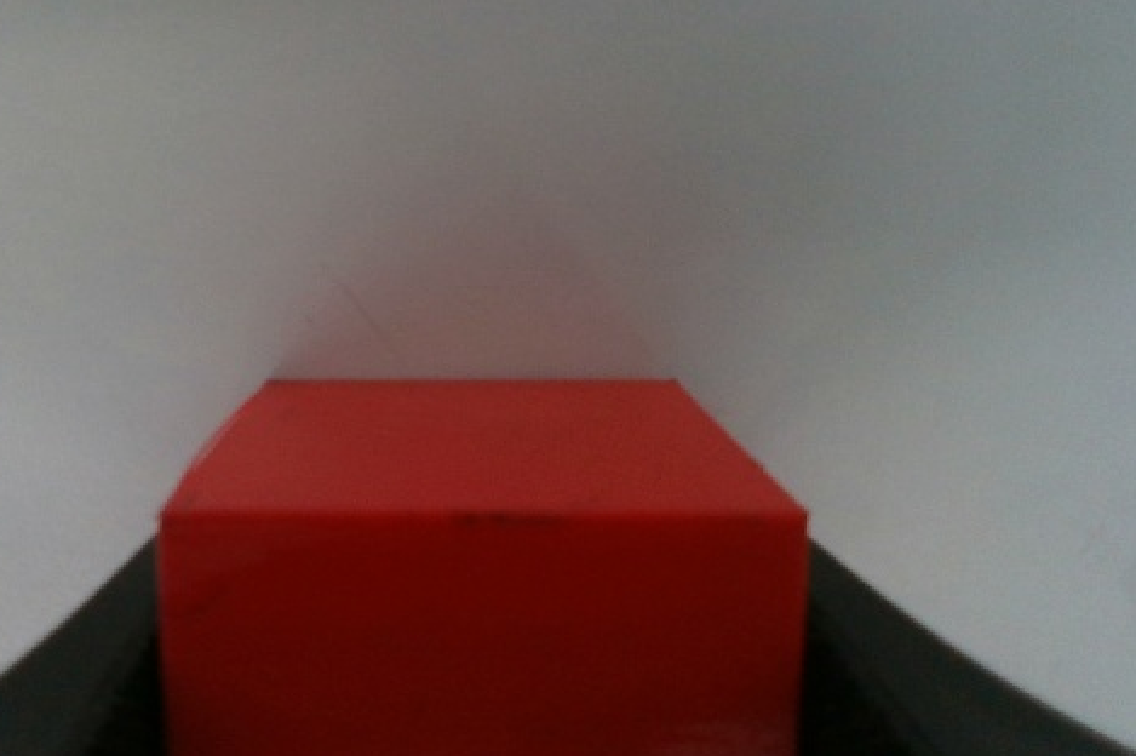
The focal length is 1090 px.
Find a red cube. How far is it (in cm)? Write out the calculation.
Pixel: (485, 563)
Edge pixels: (161, 576), (805, 576)
Span in the image = 805 - 161 = 644 px
Real span ≈ 4.9 cm
Distance from the camera = focal length × real span / span in the image = 1090 × 4.9 / 644 = 8.3 cm
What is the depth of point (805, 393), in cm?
13.0
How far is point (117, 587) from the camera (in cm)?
10.2
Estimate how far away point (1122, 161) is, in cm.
12.9
